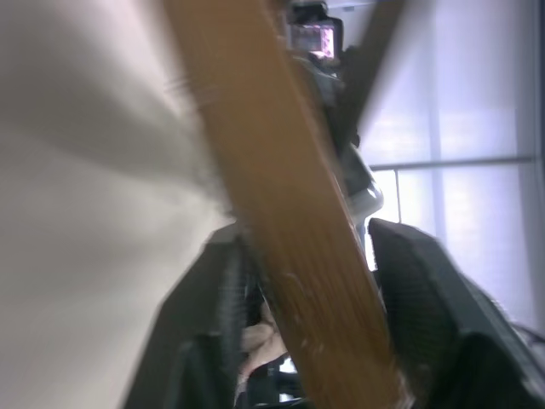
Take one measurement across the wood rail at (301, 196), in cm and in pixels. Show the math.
Actual span ≈ 2.4 cm
Opposite edges: (241, 218), (337, 183)
Span in the image = √((337 - 241)² + (218 - 183)²) = 102 px
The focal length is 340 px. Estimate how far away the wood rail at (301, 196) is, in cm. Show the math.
Distance from the camera = focal length × actual span / span in the image = 340 × 2.4 / 102 = 8.0 cm
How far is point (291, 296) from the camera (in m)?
0.079
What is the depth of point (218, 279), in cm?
6.7
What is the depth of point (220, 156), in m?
0.079
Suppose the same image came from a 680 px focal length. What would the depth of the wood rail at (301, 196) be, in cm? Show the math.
Distance from the camera = focal length × actual span / span in the image = 680 × 2.4 / 102 = 16.0 cm
